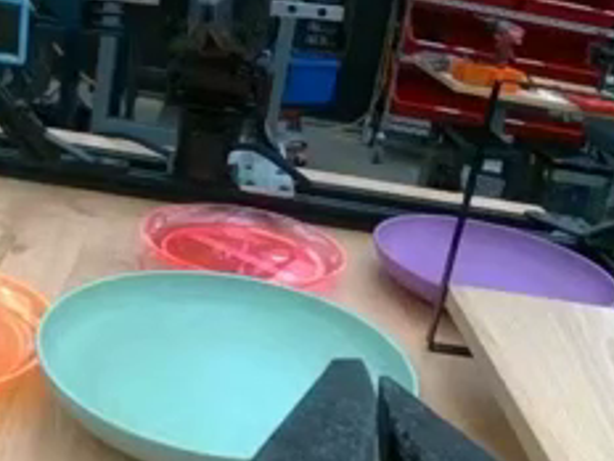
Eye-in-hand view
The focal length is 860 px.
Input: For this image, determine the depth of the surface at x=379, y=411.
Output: 3.6 inches
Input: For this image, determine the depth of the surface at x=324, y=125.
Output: 189.0 inches
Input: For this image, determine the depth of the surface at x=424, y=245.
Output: 28.2 inches
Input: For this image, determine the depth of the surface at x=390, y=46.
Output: 179.3 inches
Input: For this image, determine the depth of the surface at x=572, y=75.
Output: 152.0 inches
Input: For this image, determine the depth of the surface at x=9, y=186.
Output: 27.7 inches
